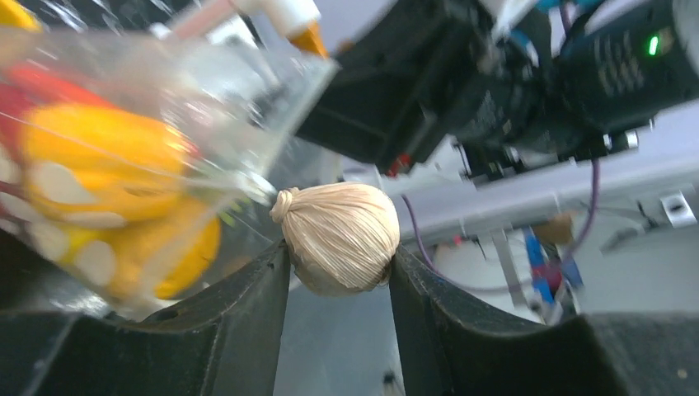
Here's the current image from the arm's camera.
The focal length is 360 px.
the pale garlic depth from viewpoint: 5 inches.
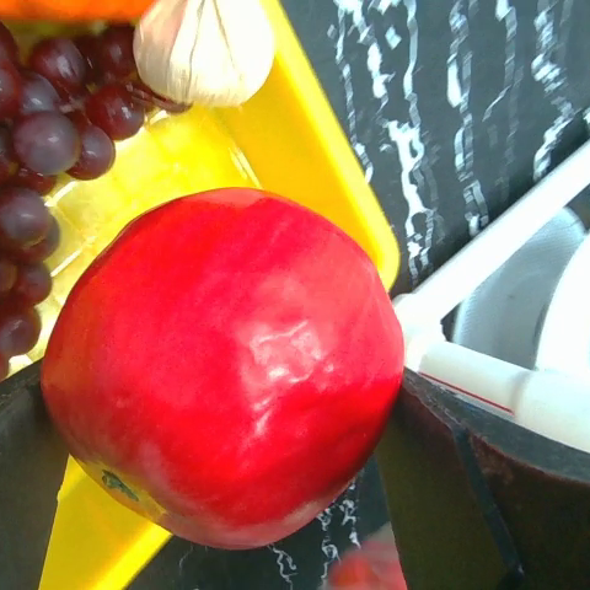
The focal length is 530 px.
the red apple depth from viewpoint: 4 inches.
